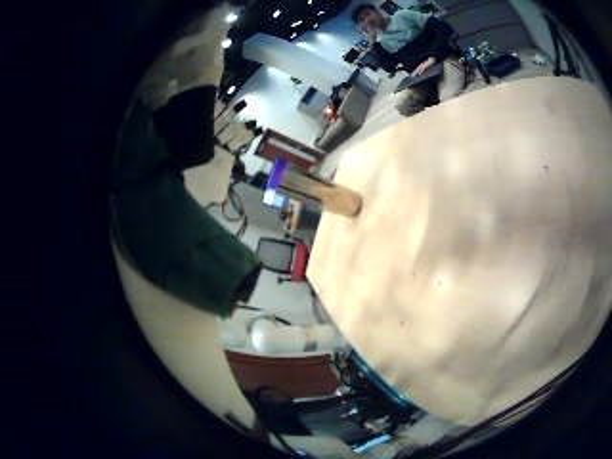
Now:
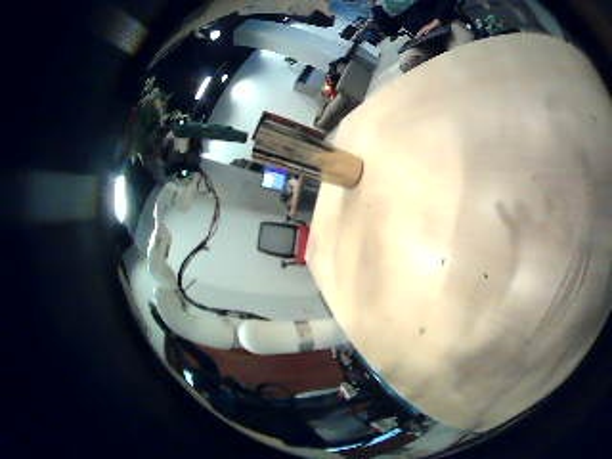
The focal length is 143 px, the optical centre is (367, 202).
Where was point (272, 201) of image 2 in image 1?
[272, 218]
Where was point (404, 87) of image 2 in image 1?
[400, 134]
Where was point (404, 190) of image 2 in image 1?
[392, 225]
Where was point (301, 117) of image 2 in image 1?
[302, 136]
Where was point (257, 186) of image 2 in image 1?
[258, 202]
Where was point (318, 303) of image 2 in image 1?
[313, 318]
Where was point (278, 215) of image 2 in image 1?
[276, 231]
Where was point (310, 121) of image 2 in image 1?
[311, 140]
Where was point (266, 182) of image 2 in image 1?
[267, 199]
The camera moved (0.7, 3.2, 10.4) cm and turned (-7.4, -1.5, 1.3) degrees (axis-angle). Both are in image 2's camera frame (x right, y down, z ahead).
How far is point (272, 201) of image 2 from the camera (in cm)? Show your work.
In image 1: (272, 218)
Lens distortion: too large to triangulate
Depth by eye ≈ 196.6 cm
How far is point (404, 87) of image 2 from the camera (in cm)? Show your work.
In image 1: (400, 134)
Lens distortion: too large to triangulate
Depth by eye ≈ 32.3 cm
